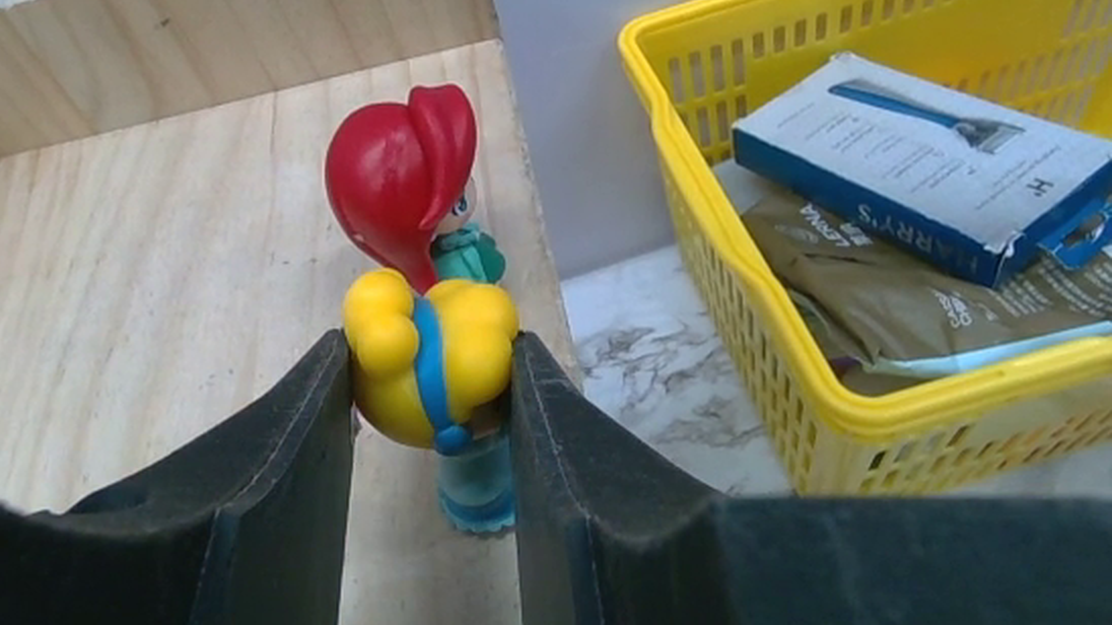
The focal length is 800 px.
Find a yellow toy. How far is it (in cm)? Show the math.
Pixel: (433, 356)
Endpoints: (408, 444), (437, 284)
Size in pixels = sqrt((437 - 408)^2 + (444 - 284)^2) = 163 px
Real size ≈ 2.7 cm
Depth = focal length * real size / size in pixels = 800 * 2.7 / 163 = 13.3 cm
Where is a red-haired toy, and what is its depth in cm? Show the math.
Pixel: (402, 189)
Endpoints: (333, 210), (472, 181)
Size in pixels = sqrt((472 - 333)^2 + (210 - 181)^2) = 142 px
Real size ≈ 3.1 cm
Depth = focal length * real size / size in pixels = 800 * 3.1 / 142 = 17.5 cm
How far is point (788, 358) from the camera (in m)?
0.38
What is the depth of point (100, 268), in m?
0.23
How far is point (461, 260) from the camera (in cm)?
18.8
